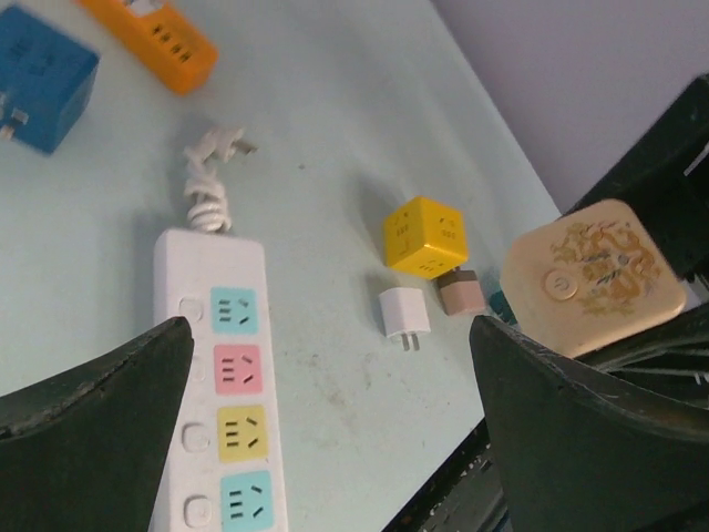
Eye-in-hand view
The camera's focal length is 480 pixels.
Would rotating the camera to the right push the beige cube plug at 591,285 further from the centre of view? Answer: no
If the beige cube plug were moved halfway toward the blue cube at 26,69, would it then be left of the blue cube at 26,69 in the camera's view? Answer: no
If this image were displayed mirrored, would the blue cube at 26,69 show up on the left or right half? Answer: right
